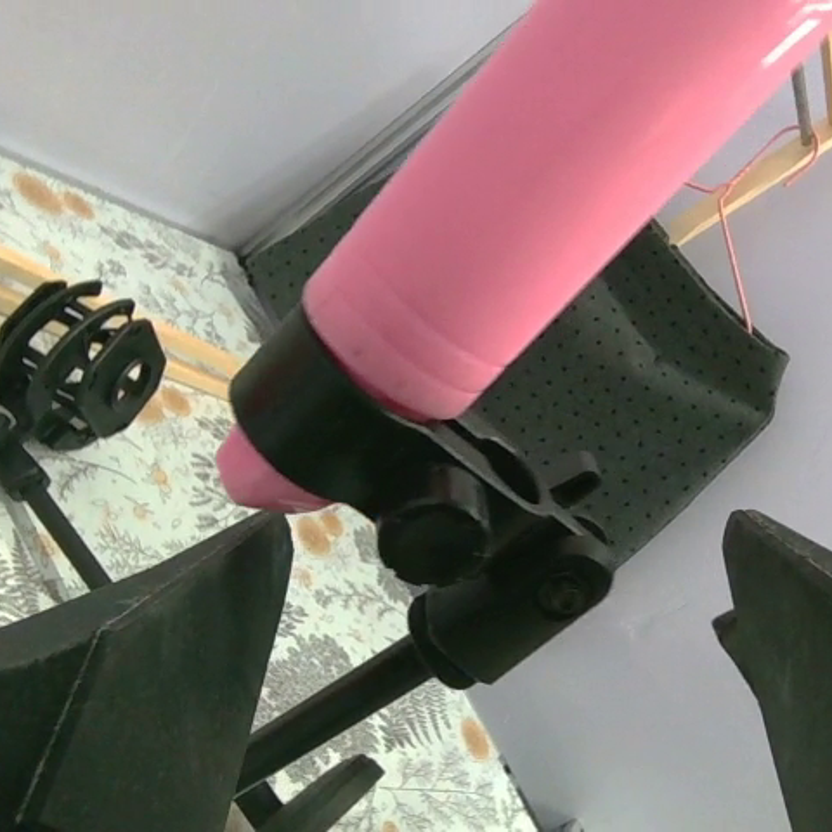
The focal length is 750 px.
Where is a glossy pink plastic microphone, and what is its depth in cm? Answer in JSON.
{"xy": [617, 87], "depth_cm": 9.6}
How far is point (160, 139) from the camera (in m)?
0.689
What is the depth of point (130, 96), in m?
0.633
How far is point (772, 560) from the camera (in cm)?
12.3
